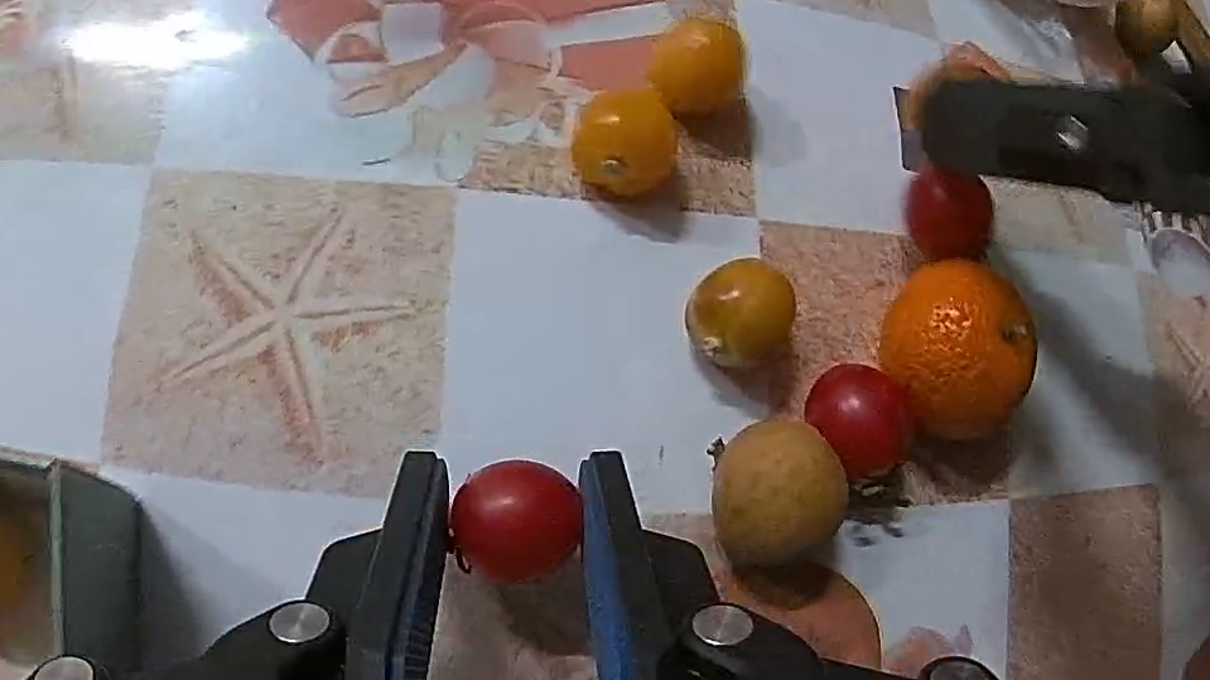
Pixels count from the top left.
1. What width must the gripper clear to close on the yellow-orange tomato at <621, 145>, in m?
0.022m, roughly.
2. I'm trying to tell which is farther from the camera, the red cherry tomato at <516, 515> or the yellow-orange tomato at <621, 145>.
The yellow-orange tomato is farther.
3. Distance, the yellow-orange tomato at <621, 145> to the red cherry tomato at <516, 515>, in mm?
Straight line: 75mm.
